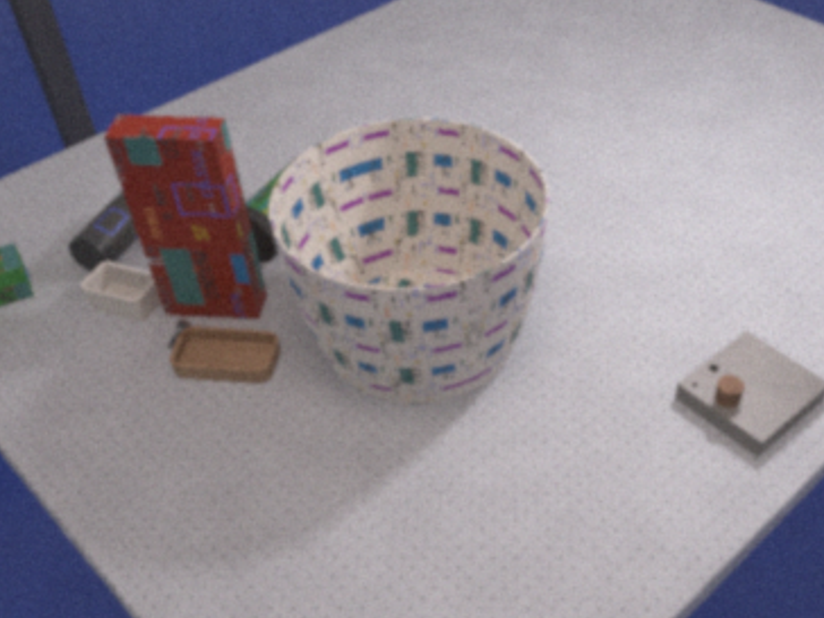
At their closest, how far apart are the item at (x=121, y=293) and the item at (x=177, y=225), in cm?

0.9 cm

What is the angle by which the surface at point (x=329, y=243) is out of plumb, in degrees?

11 degrees

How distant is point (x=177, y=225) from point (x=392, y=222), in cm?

21.7 cm

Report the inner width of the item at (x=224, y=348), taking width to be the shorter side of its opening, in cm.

4.7 cm

